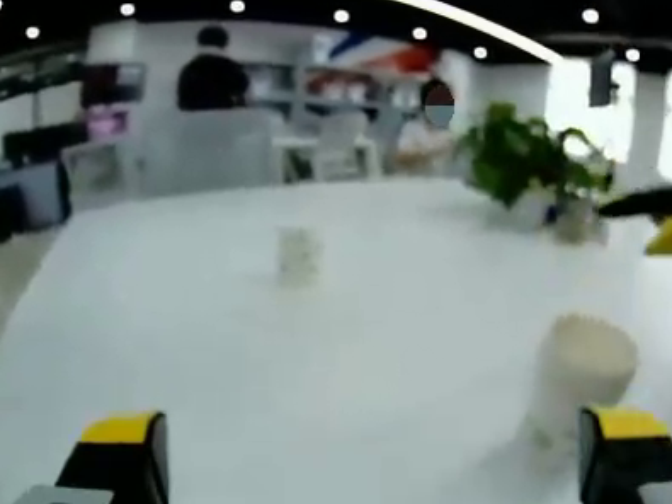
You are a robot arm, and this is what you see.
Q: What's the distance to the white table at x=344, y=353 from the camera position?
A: 363 millimeters
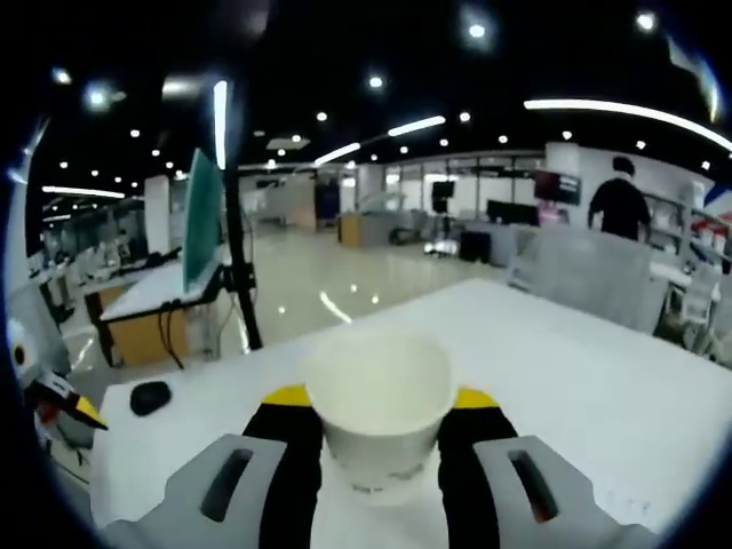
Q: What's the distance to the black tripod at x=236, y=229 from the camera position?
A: 485 millimeters
